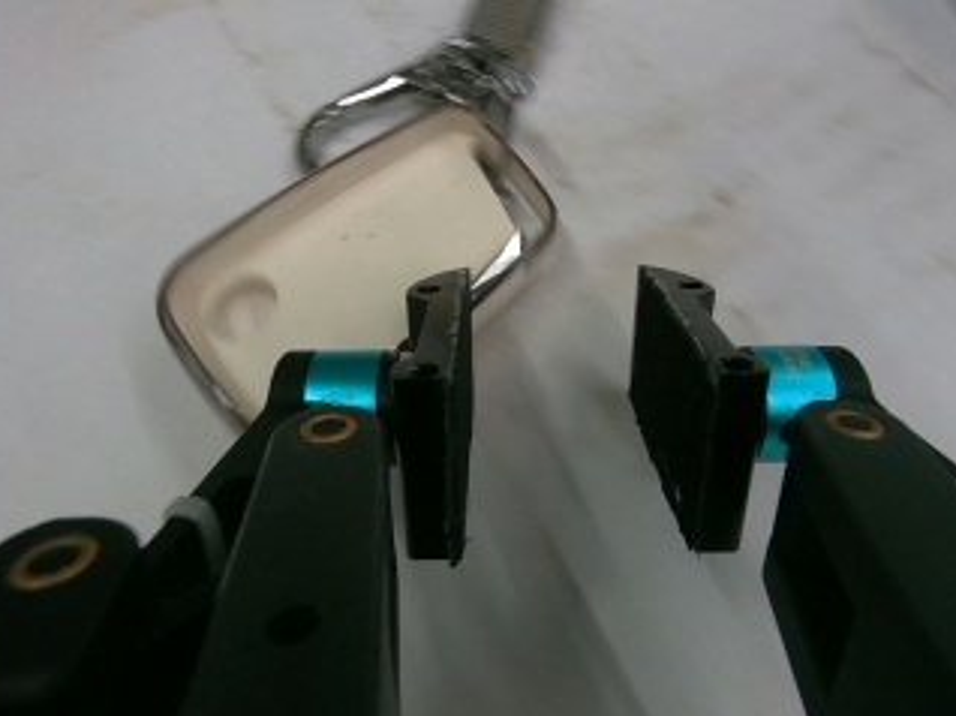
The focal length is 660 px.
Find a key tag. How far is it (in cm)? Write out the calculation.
Location: (428, 203)
Opposite edges: (165, 331), (507, 148)
Apparent span = √((507 − 165)² + (331 − 148)²) = 388 px
True span ≈ 7.4 cm
Depth = focal length × true span ÷ apparent span = 660 × 7.4 ÷ 388 = 12.6 cm
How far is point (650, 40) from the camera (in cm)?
14.7
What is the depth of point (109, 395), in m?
0.115
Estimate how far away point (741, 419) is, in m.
0.071
